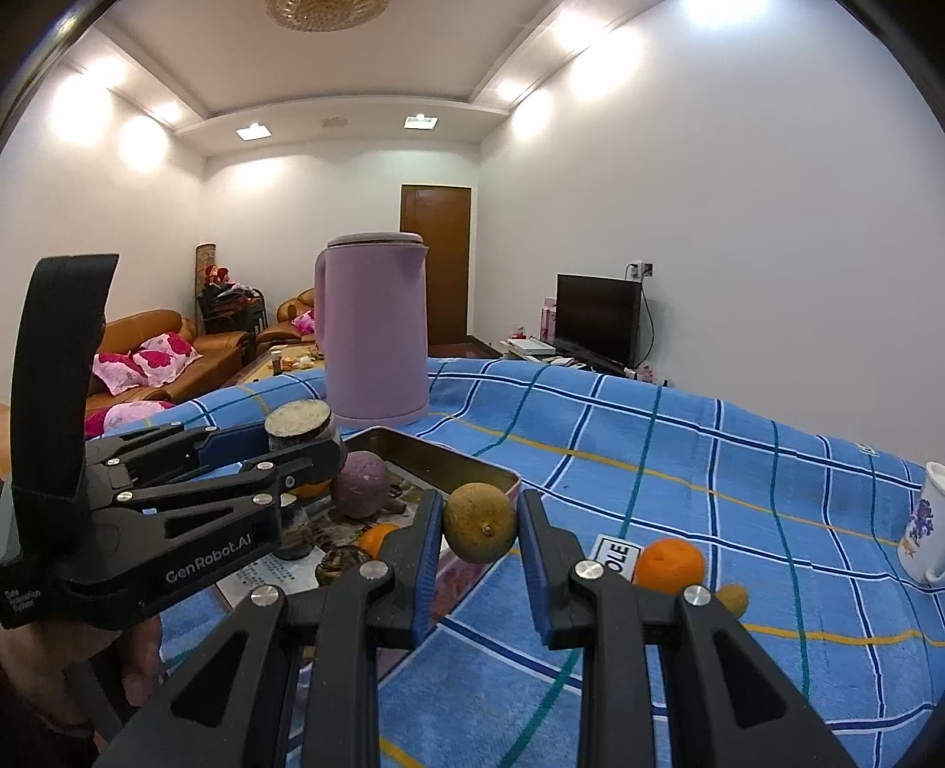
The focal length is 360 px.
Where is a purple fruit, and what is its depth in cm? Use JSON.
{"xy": [362, 486], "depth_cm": 24.5}
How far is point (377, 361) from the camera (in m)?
0.402
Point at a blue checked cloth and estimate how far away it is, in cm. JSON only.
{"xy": [618, 473], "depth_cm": 33.3}
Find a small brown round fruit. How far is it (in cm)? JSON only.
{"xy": [480, 523], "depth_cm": 10.9}
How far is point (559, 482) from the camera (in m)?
0.326
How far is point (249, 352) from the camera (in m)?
3.054
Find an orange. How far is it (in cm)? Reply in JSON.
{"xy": [671, 563], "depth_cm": 18.1}
